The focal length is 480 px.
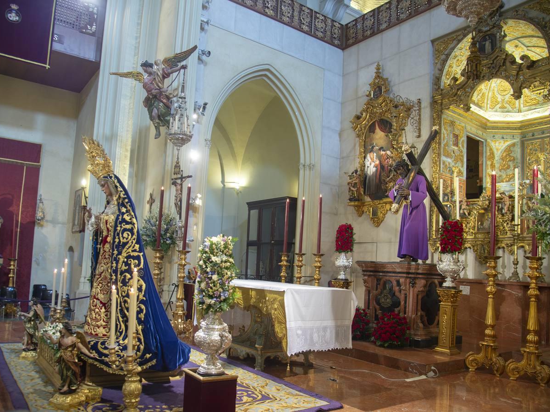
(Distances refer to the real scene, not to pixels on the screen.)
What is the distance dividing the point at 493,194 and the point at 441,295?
151 cm

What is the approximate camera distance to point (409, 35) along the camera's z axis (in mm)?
10658

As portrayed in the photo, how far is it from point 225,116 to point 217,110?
5.09 metres

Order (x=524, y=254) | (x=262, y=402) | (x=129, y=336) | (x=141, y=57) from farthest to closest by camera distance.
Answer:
(x=141, y=57)
(x=524, y=254)
(x=262, y=402)
(x=129, y=336)

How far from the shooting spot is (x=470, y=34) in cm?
966

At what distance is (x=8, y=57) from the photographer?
10.3 m

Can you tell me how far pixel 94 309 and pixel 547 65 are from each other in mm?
8156

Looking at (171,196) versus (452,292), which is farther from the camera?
(171,196)

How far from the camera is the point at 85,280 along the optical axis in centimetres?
1017

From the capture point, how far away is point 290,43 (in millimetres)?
11304

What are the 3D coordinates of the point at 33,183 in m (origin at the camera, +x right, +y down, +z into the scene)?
(-6.87, -0.65, 13.32)

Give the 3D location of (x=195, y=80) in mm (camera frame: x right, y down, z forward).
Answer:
(-1545, -2456, 9251)

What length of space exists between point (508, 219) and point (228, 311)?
18.7 ft

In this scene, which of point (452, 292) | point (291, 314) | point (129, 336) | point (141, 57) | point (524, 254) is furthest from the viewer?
point (141, 57)

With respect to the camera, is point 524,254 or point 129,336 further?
point 524,254

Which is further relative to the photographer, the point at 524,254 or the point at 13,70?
the point at 13,70

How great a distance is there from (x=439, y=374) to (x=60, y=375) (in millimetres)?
4236

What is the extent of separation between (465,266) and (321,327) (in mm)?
5153

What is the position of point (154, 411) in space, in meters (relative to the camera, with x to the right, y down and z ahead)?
(-0.92, 1.56, 3.59)

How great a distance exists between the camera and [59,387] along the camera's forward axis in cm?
371

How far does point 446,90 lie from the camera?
971cm

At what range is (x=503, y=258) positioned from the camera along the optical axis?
8.92 m

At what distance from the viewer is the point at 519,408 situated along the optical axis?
448cm
